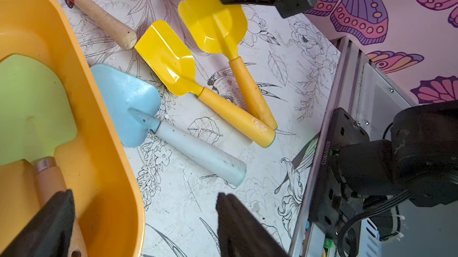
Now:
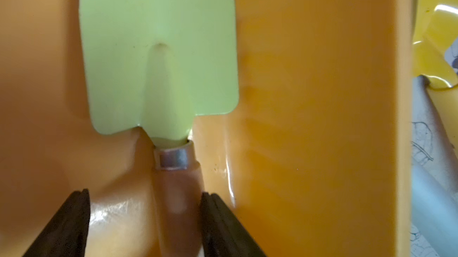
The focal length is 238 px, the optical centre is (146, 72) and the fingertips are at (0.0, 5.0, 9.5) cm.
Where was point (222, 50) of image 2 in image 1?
[63, 109]
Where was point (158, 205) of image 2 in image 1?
[36, 190]
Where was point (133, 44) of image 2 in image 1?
[13, 120]
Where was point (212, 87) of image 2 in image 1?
[61, 129]
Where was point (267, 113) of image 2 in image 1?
[89, 131]
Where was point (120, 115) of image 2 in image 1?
[9, 154]
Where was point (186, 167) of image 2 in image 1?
[48, 166]
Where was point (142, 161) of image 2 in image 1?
[28, 175]
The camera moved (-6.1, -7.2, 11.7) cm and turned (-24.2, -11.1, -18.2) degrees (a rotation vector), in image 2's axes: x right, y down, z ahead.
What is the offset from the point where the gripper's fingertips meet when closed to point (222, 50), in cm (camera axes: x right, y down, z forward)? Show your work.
Match in image 1: (63, 109)
Lens distortion: small
Without the rotation = (63, 109) rotated by (24.2, 11.1, 18.2) degrees = (118, -12)
Parallax in x = 118 − 222 = -104 px
Pixels from centre = 118 − 146 = -28 px
Depth = (focal length × move right − pixels from centre × move ahead) / parallax = (238 × (-6.1) − (-28) × 11.7) / (-104) = (-1451.8 − (-327.6)) / (-104) = -1124.2 / (-104) = 10.8 cm
Right of the camera = (x − centre x) × depth / focal length = (222 − 146) × 10.8 / 238 = 3.4 cm
Down from the camera = (y − centre y) × depth / focal length = (50 − 72) × 10.8 / 238 = -1.0 cm
From the fingertips = (right, down, depth) − fingertips = (3.4, -1.0, 10.8) − (0.0, 5.0, 9.5) = (3.4, -6.0, 1.3) cm
Is that point where the fingertips would close? no
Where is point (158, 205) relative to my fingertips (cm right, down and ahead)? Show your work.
Match in image 1: (36, 190)
Lens distortion: small
Without the rotation = (36, 190) rotated by (24.2, 11.1, 18.2) degrees = (82, 52)
Parallax in y = 52 − 205 = -153 px
Pixels from centre = 52 − 72 = -20 px
Depth = (focal length × move down − pixels from centre × move ahead) / parallax = (238 × (-7.2) − (-20) × 11.7) / (-153) = (-1713.6 − (-234)) / (-153) = -1479.6 / (-153) = 9.7 cm
Right of the camera ≈ 0.5 cm
Down from the camera ≈ 5.1 cm
From the fingertips = (right, down, depth) − fingertips = (0.5, 5.1, 9.7) − (0.0, 5.0, 9.5) = (0.5, 0.1, 0.2) cm
Is that point where the fingertips would close? yes
